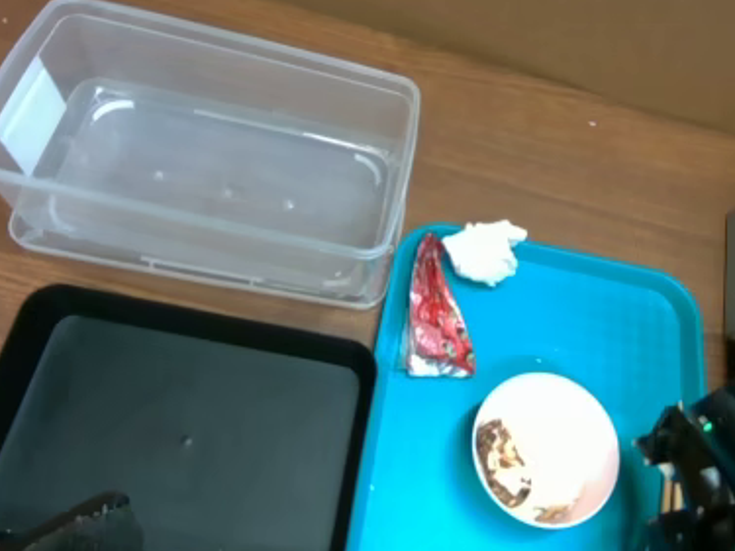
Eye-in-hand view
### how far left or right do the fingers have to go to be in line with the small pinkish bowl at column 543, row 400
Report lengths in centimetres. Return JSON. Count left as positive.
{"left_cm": -8.1}

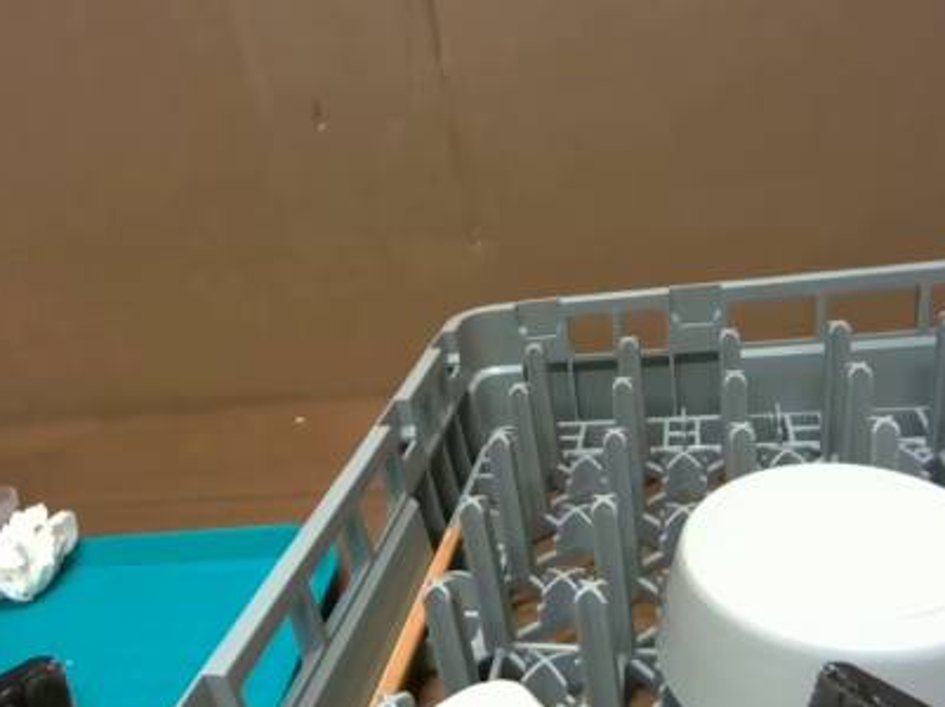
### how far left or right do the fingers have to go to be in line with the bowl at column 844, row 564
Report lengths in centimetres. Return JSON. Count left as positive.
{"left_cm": -12.1}

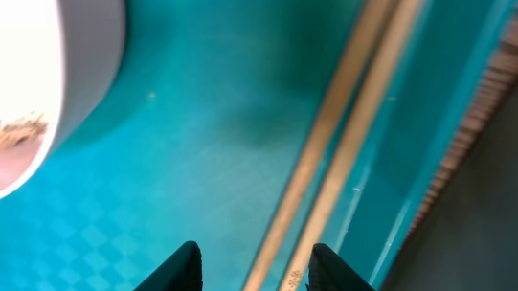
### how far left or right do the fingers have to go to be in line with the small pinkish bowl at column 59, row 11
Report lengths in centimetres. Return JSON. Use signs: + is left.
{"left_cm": 4.0}

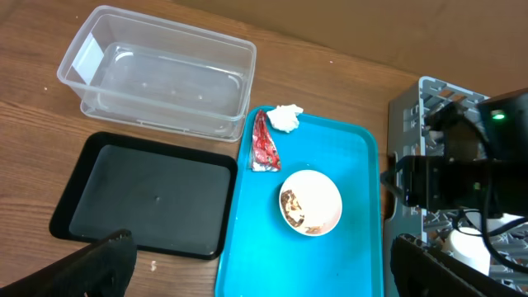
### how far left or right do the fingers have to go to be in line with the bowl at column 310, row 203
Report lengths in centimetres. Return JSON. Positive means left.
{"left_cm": -8.8}

